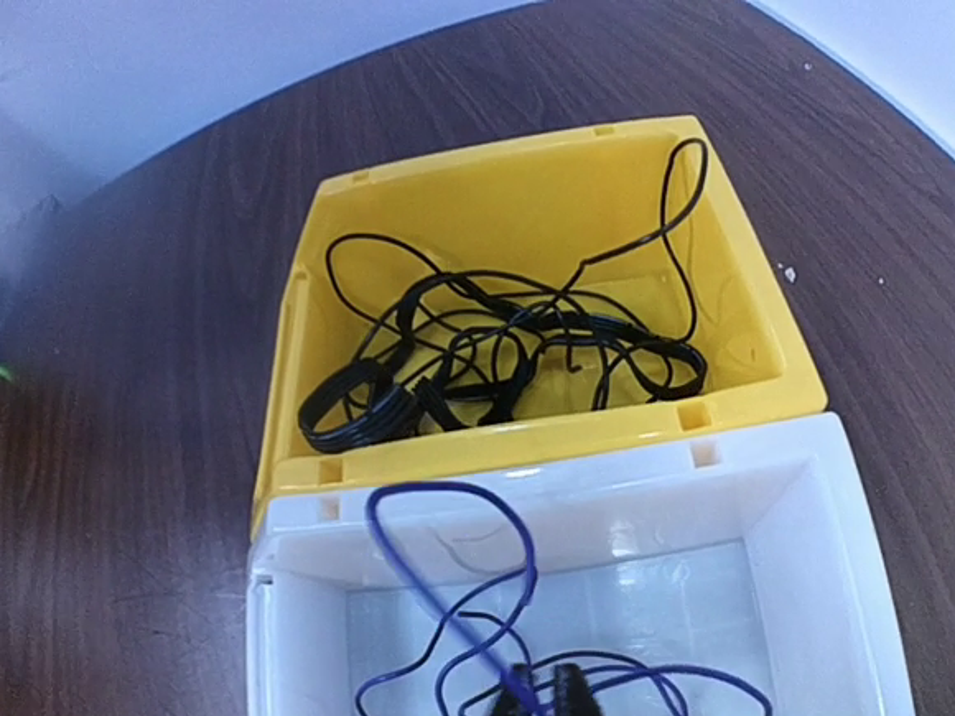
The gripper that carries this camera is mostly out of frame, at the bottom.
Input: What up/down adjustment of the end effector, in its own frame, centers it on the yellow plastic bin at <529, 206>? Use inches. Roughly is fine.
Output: The gripper's vertical error to the yellow plastic bin at <529, 206>, expressed in its own frame, is 3 inches up.
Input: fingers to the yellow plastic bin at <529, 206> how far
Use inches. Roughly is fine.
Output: The yellow plastic bin at <529, 206> is 6 inches away.
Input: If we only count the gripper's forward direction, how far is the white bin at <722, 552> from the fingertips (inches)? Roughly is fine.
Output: 3 inches more.
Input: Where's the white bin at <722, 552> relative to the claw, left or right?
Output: Should be right.
